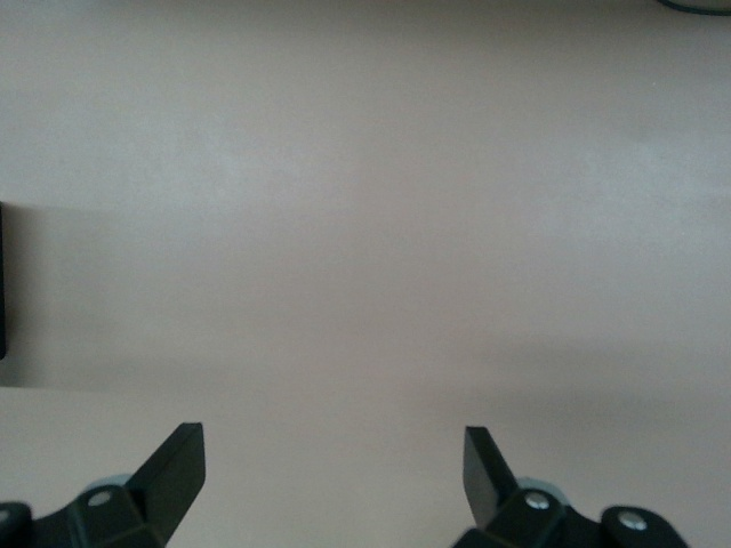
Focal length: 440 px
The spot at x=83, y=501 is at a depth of 111 millimetres.
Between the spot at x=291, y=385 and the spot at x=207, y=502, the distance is 214 millimetres.
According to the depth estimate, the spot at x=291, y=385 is 600 millimetres from the camera.
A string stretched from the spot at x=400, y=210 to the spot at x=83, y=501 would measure 497 millimetres.
